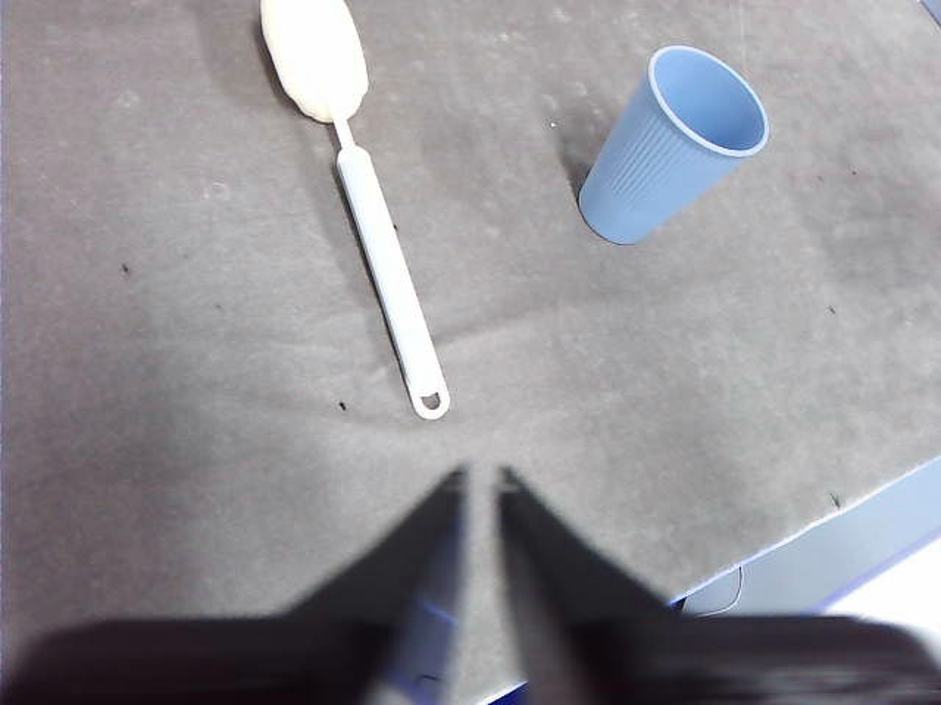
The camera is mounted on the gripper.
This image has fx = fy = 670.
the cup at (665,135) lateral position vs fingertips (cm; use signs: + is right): +10.2
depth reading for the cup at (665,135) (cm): 37.4
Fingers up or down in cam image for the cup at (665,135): up
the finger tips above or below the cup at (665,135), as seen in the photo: below
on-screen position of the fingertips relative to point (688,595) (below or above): above
